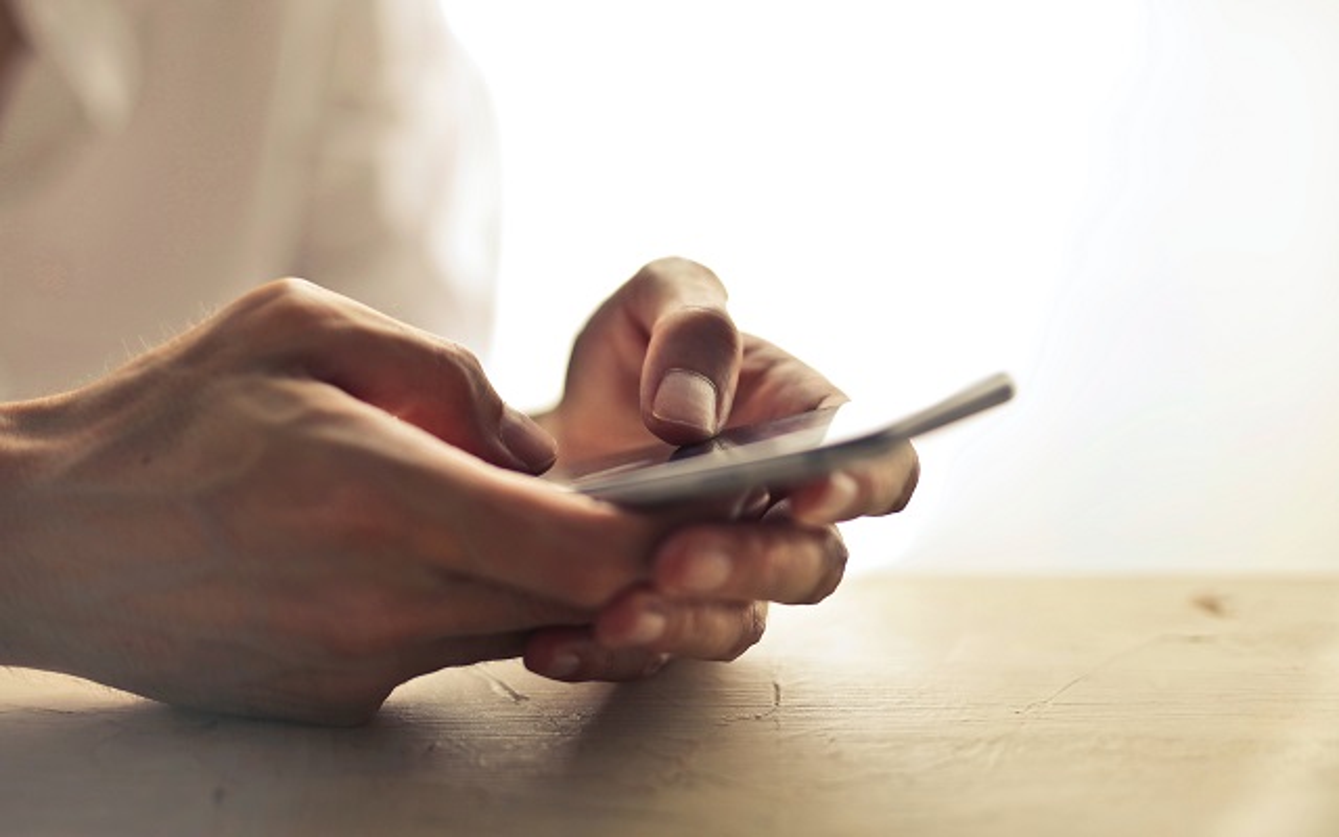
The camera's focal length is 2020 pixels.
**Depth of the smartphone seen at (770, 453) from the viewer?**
Approx. 435 mm

